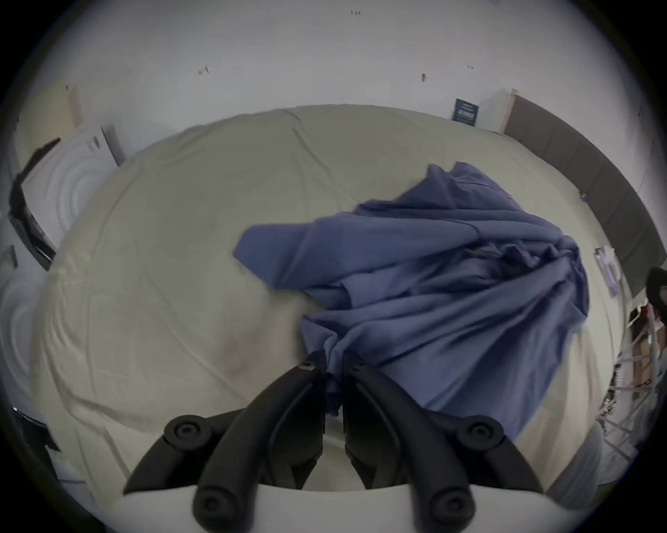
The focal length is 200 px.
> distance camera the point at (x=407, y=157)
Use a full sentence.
The camera is separated from the point at (x=407, y=157) by 265 millimeters.
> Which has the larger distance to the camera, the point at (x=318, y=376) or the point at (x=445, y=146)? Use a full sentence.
Between the point at (x=445, y=146) and the point at (x=318, y=376), the one that lies farther from the camera is the point at (x=445, y=146).
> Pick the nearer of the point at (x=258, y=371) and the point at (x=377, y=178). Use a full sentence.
In the comparison between the point at (x=258, y=371) and the point at (x=377, y=178), the closer to the camera is the point at (x=258, y=371).
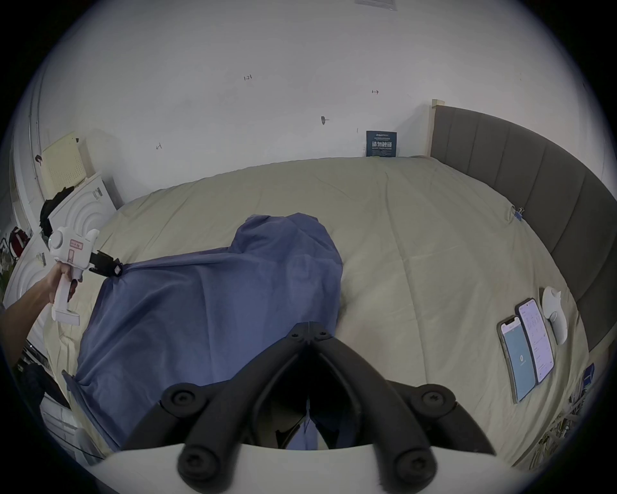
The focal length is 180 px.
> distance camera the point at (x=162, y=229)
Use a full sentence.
The camera is separated from the point at (x=162, y=229) by 446 millimeters.
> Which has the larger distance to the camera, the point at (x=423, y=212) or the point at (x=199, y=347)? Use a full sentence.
Between the point at (x=199, y=347) and the point at (x=423, y=212), the one that lies farther from the camera is the point at (x=423, y=212).
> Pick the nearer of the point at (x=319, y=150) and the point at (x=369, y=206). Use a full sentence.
In the comparison between the point at (x=319, y=150) and the point at (x=369, y=206), the closer to the camera is the point at (x=369, y=206).
